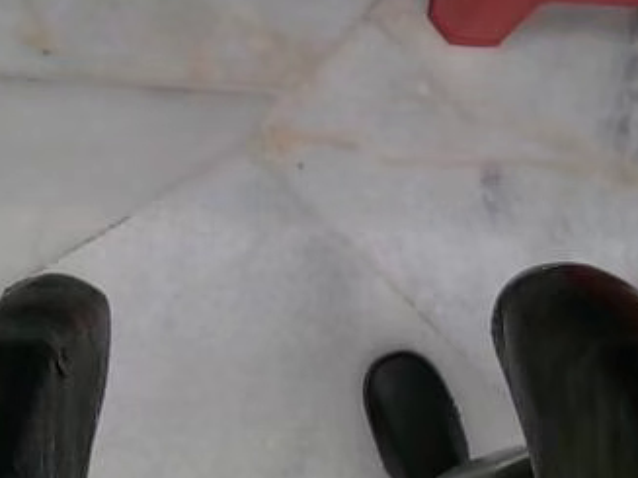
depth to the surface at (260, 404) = 66 cm
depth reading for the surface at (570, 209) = 67 cm
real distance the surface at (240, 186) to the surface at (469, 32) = 22 cm
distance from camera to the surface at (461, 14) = 63 cm
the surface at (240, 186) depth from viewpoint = 67 cm
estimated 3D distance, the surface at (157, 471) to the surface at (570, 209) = 41 cm
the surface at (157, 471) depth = 66 cm
